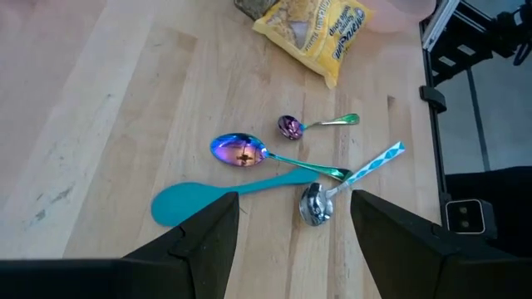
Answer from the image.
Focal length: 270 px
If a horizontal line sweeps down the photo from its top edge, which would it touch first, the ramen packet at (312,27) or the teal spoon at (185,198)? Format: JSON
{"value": "the ramen packet"}
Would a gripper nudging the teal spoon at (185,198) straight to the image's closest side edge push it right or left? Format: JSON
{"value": "left"}
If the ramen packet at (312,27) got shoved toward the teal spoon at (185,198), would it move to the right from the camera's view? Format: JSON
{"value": "no"}
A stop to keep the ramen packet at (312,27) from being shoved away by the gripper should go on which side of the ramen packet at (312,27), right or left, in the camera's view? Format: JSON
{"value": "right"}
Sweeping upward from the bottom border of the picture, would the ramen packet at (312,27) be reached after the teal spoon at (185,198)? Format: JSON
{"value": "yes"}
